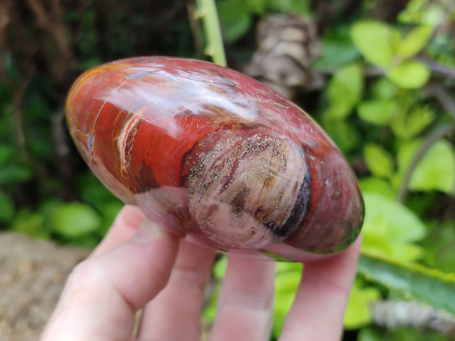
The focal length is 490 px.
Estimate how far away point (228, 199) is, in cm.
16.2
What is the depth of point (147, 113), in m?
0.163
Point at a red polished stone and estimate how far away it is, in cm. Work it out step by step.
Position in the image: (214, 157)
Edge pixels: (70, 91), (362, 223)
Size in pixels = √((362 − 70)² + (223 − 91)²) = 320 px
Actual size ≈ 10.8 cm
Depth = focal length × actual size / size in pixels = 490 × 10.8 / 320 = 16.5 cm
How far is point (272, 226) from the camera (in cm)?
16.5
